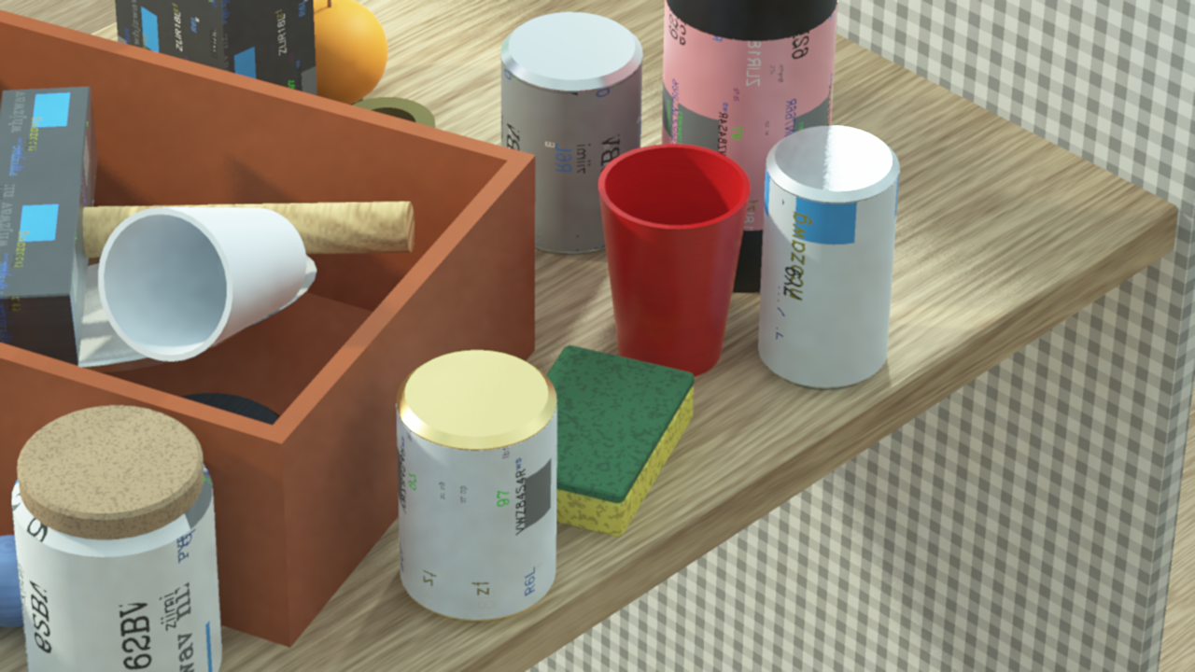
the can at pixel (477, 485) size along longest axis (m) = 0.13
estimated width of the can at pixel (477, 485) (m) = 0.07
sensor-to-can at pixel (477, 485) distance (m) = 1.85
